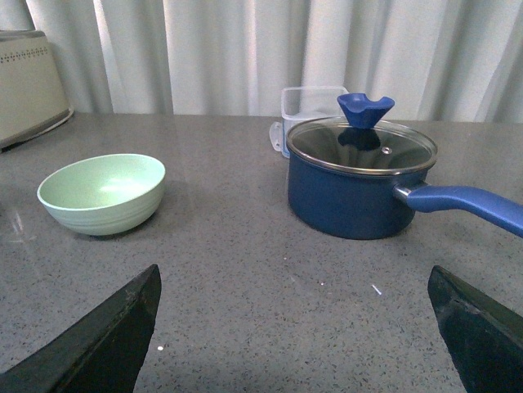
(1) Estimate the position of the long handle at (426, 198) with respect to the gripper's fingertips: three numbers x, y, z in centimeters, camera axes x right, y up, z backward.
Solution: 14.2, 2.4, -19.5
